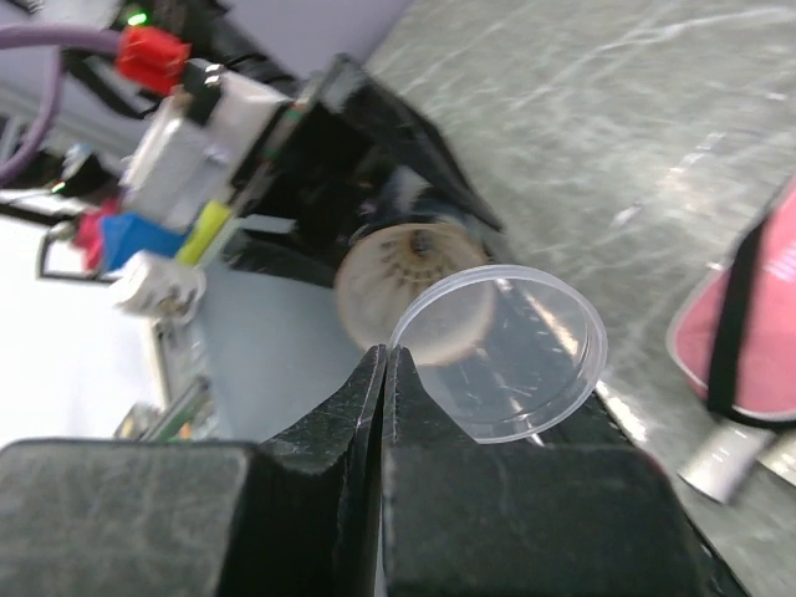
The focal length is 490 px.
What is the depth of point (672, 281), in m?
0.39
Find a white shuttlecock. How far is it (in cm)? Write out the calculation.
Location: (396, 261)
Opposite edges: (341, 317), (455, 225)
Apparent size = √((455 - 341)² + (317 - 225)²) = 146 px
True size ≈ 6.3 cm
Distance from the camera = focal length × true size / apparent size = 490 × 6.3 / 146 = 21.1 cm
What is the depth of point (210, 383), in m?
0.82
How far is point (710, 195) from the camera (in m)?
0.39
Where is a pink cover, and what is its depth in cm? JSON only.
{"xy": [766, 378], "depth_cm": 30.4}
